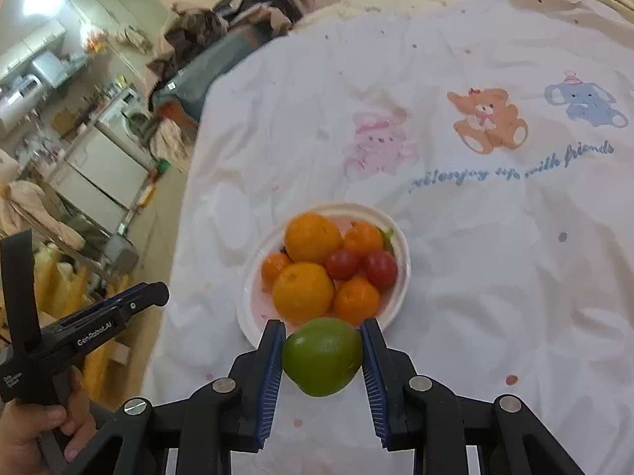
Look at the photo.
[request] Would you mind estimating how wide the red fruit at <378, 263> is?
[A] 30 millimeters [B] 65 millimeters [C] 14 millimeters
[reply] A
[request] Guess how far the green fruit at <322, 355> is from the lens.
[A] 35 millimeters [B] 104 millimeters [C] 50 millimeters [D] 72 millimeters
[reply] B
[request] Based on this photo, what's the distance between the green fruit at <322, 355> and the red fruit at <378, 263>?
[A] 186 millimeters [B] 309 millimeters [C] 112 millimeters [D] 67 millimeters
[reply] A
